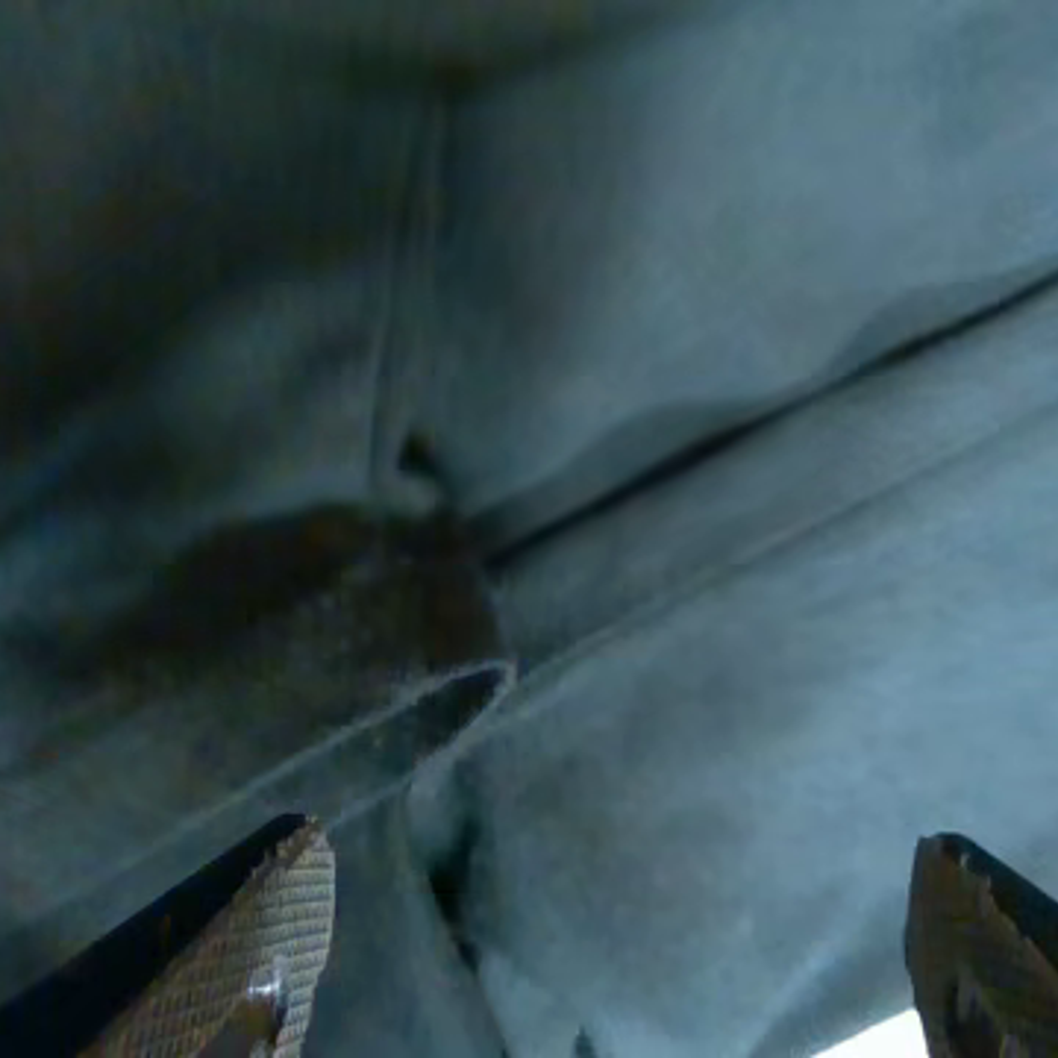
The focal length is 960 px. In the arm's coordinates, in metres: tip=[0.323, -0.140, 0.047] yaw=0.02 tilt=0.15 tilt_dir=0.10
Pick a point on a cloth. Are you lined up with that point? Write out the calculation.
Cloth: at (947, 348)
Going straight down, the gripper lands at: (570, 605)
Error right in the image: about 0.055 m
Error up in the image: about 0.037 m
Image right, in the arm's axes = (cos(yaw), sin(yaw)) = (cos(0.02), sin(0.02)) = (1.000, 0.020)
Image up, in the arm's axes = (-sin(yaw), cos(yaw)) = (-0.020, 1.000)
Move = error right * image right + error up * image up = 0.055 * (1.000, 0.020) + 0.037 * (-0.020, 1.000) = (0.054, 0.038) m
Goal = tip + move = (0.323, -0.140) + (0.054, 0.038) = (0.377, -0.102) m
Length of the move = sqrt(0.054^2 + 0.038^2) = 0.066 m
Lined up (within 0.02 m)? 0.066 >= 0.02, so no
